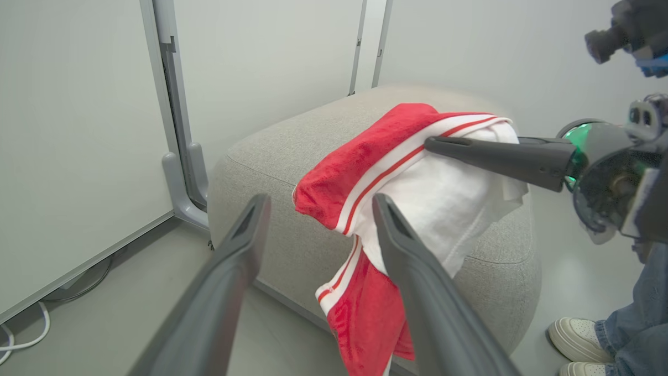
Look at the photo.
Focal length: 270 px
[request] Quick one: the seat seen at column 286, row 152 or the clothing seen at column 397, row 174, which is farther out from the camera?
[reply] seat
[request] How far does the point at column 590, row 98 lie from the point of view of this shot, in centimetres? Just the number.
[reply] 103.4
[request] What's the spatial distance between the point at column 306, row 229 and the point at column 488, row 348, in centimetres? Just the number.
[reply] 35.6
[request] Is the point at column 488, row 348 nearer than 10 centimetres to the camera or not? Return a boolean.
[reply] True
